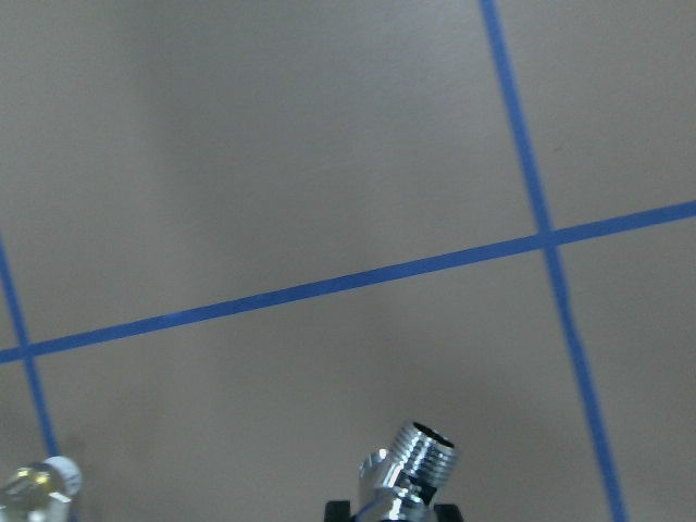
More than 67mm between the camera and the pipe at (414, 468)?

Yep

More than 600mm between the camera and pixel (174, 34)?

Nope

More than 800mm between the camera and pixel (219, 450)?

Nope

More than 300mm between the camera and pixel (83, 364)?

Yep

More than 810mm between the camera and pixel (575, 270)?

Nope

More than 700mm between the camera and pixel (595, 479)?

Nope

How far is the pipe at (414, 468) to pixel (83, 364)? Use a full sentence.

Between the pipe at (414, 468) and pixel (83, 364), the distance is 333mm.

